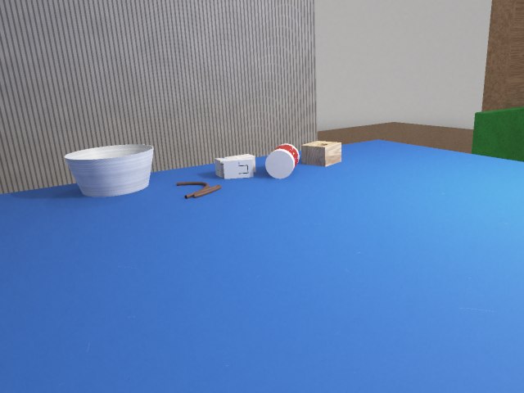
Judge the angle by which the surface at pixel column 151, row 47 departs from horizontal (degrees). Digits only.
90
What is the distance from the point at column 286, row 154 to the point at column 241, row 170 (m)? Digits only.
0.09
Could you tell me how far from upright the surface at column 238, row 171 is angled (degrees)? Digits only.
0
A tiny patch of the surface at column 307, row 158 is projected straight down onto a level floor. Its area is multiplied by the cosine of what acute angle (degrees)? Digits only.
90
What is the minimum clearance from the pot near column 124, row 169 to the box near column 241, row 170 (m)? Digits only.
0.13
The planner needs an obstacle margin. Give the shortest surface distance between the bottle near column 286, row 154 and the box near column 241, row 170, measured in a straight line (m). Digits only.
0.03
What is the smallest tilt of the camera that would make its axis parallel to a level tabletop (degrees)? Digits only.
16
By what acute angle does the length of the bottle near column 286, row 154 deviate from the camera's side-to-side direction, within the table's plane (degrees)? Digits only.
77
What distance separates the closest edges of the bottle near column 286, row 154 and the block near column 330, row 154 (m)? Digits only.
0.02
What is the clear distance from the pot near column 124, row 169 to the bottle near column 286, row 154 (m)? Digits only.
0.21
